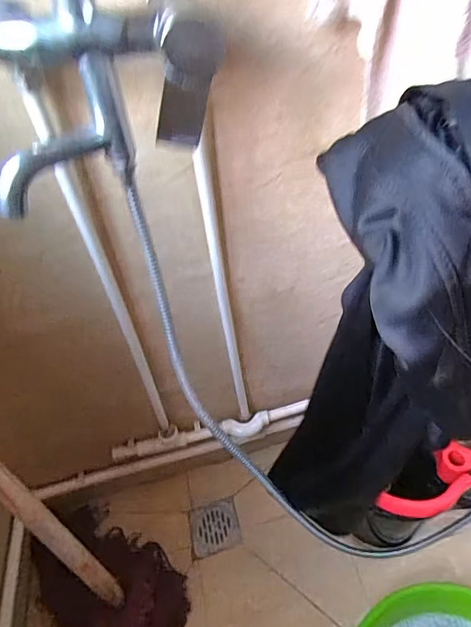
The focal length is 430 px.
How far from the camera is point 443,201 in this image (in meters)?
0.237

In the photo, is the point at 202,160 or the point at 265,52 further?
the point at 202,160

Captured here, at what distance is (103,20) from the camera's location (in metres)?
0.311

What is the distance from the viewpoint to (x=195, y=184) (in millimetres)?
542

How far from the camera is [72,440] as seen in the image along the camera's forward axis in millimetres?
824

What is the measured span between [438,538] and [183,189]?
839 millimetres

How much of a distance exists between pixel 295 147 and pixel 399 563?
81.3 cm

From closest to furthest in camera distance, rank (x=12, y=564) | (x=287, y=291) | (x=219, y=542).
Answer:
1. (x=287, y=291)
2. (x=12, y=564)
3. (x=219, y=542)

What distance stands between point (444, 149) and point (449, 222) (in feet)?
0.147

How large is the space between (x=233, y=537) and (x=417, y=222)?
86.8 centimetres

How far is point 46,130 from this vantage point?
434 millimetres

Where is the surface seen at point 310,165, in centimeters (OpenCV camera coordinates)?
(10.1, -19.9, 54.8)

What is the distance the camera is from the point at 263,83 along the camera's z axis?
0.460 m

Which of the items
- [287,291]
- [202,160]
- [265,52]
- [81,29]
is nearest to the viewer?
[81,29]

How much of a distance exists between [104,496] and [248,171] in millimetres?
805

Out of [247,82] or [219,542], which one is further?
[219,542]

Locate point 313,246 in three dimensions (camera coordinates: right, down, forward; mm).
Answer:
(121, -106, 644)

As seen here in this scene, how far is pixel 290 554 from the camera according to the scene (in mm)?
888

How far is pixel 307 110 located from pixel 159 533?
2.880 ft

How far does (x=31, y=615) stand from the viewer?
85.8 centimetres

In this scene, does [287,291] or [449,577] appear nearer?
[287,291]

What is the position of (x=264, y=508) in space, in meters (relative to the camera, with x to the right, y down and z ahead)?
(0.065, 0.413, 0.954)

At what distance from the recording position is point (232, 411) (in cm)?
89.7
